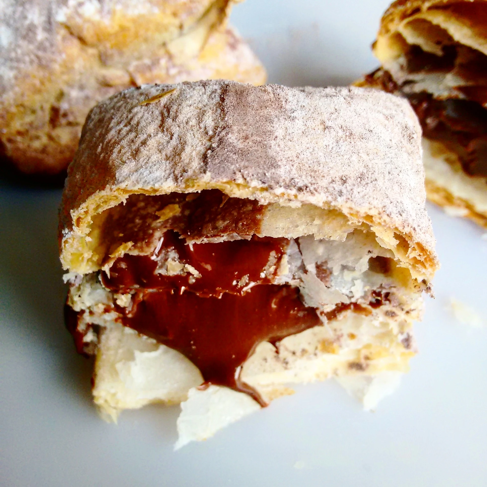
Query: I want to know how far the chocolate-filled pastry at pixel (243, 244) is from the camera. (in centimeters) Digits only.
Result: 13.5
Query: what is distance of the spot at (433, 369) to the camera
(in centimeters) Digits only.
Result: 15.5
Query: I want to know how far the spot at (433, 369) is from the chocolate-filled pastry at pixel (243, 244). (in centimeters) Digits only.
Result: 4.7
Query: depth from camera for the spot at (244, 316)
(in centimeters) Digits only.
Result: 14.1
Query: Compute the depth of the spot at (47, 155) in camera coordinates. (in centimeters) Digits only.
Result: 16.5
